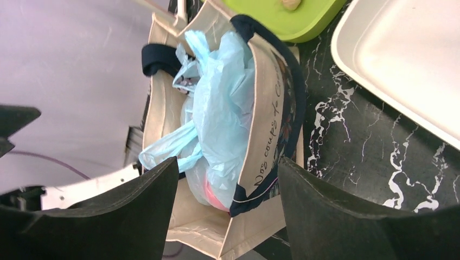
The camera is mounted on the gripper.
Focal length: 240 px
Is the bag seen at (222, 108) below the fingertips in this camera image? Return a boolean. False
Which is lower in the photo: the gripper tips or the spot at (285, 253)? The spot at (285, 253)
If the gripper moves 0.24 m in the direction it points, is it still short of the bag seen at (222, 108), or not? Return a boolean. False
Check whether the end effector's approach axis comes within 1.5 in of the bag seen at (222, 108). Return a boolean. False
